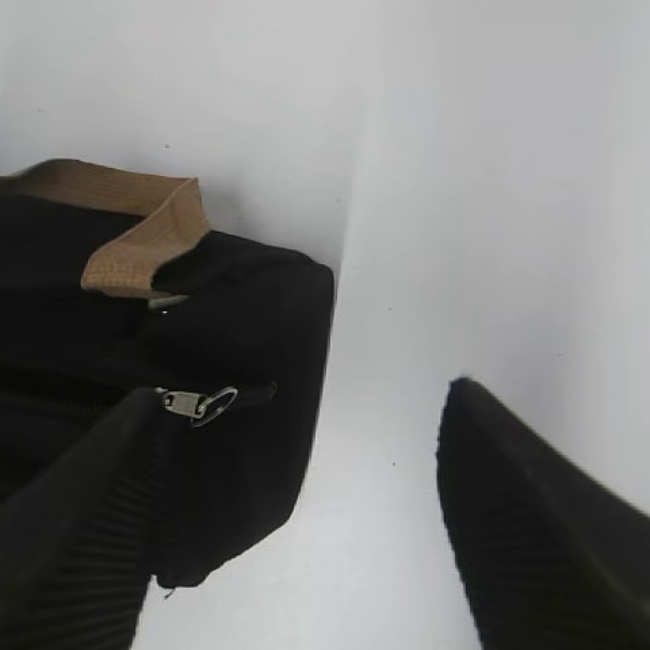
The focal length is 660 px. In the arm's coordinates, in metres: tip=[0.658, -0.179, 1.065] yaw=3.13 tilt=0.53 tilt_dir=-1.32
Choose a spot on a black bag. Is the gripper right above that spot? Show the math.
Black bag: at (39, 340)
Spot straight below the gripper: (366, 378)
Offset right in the image ≈ -0.105 m
Offset up in the image ≈ 0.021 m
Image right, in the arm's axes = (cos(yaw), sin(yaw)) = (cos(3.13), sin(3.13)) = (-1.000, 0.012)
Image up, in the arm's axes = (-sin(yaw), cos(yaw)) = (-0.012, -1.000)
Move = offset right · image right + offset up · image up = -0.105 · (-1.000, 0.012) + 0.021 · (-0.012, -1.000) = (0.105, -0.022) m
Target = tip + move = (0.658, -0.179) + (0.105, -0.022) = (0.763, -0.201) m
Length of the move = √(0.105² + (-0.022)²) = 0.107 m
Lined up (within 0.02 m)? 0.107 ≥ 0.02, so no
